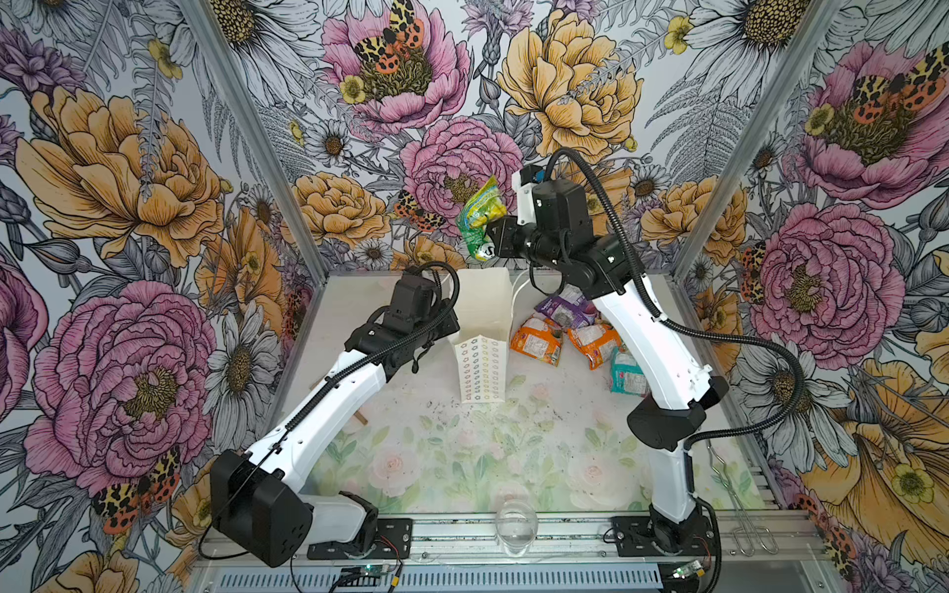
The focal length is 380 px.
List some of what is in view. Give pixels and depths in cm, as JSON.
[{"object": "clear plastic cup", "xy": [517, 522], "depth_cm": 78.6}, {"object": "aluminium front rail", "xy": [739, 534], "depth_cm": 77.2}, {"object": "metal tongs", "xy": [743, 537], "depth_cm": 76.4}]
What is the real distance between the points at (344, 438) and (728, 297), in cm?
107.1
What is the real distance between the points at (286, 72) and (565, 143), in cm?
65.8
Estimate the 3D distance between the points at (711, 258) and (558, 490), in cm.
79.8
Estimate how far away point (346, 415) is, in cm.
49.4
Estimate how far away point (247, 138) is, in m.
0.891
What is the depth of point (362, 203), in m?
1.076
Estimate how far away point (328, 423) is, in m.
0.462
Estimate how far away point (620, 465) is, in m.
0.855
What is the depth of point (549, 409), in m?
0.936
